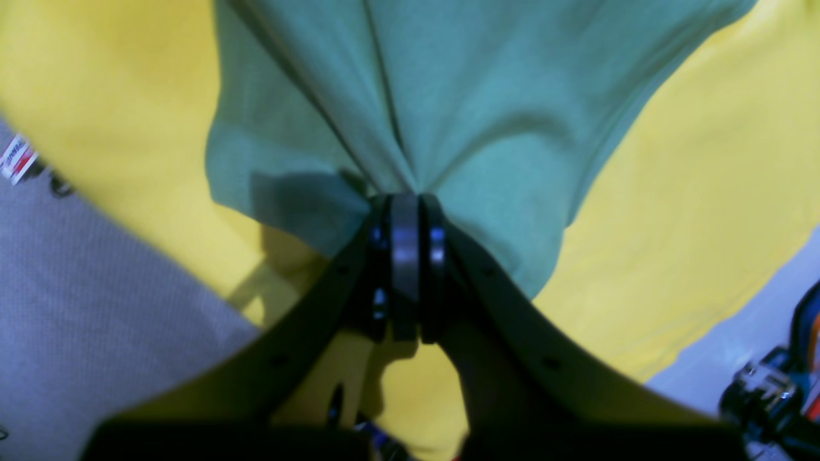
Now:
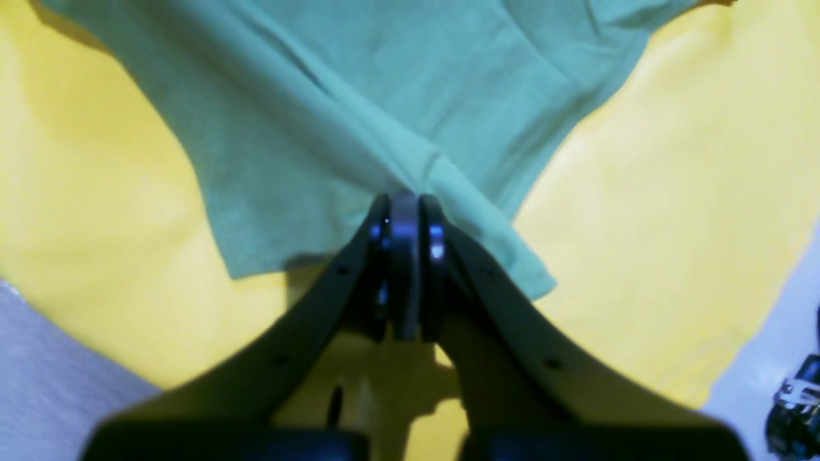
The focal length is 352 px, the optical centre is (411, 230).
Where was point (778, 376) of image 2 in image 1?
[743, 356]
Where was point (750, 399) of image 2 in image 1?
[711, 371]
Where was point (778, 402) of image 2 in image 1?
[737, 381]
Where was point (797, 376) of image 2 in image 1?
[762, 361]
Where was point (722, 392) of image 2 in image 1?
[687, 361]
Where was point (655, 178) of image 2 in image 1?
[689, 156]
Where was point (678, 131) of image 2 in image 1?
[725, 112]
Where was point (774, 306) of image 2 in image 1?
[758, 294]
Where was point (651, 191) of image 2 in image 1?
[683, 169]
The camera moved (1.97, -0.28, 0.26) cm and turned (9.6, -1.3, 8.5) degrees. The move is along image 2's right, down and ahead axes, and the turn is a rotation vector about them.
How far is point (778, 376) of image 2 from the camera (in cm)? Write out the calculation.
Match in image 1: (743, 356)
Lens distortion: too large to triangulate
Estimated depth ≈ 27.4 cm
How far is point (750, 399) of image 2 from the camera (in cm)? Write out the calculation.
Match in image 1: (711, 371)
Lens distortion: small
Corrected for the turn = (711, 371) rotated by (-9.6, 1.3, -8.5) degrees = (773, 396)
Shift in x = 773 - 750 = 23 px
Pixels from centre = 773 - 411 = 362 px
Depth = (focal length · move right - pixels from centre · move ahead) / shift = (352 · 1.97 - 362 · 0.26) / 23 = (693.44 - 94.12) / 23 = 599.32 / 23 = 26.1 cm
